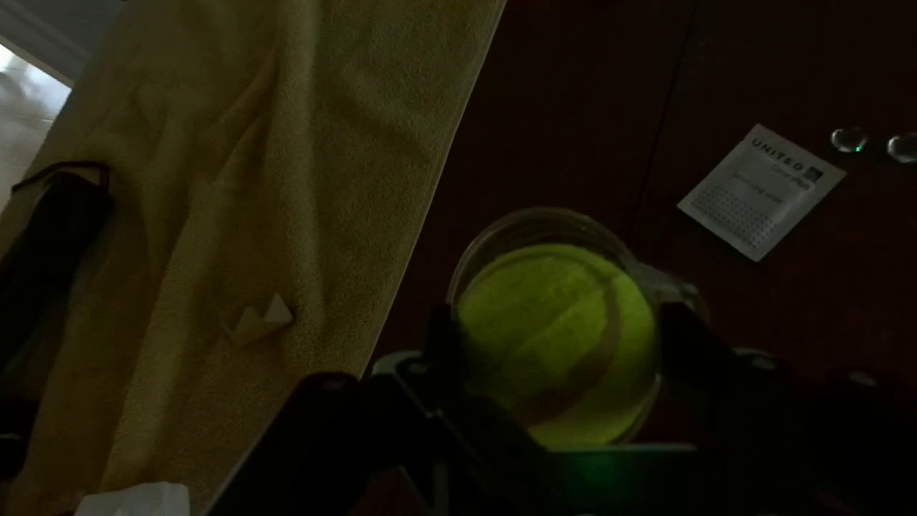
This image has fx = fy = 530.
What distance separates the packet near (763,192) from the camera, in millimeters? It's roughly 345mm from the lens.
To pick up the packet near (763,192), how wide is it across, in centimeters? The packet near (763,192): about 8.0cm.
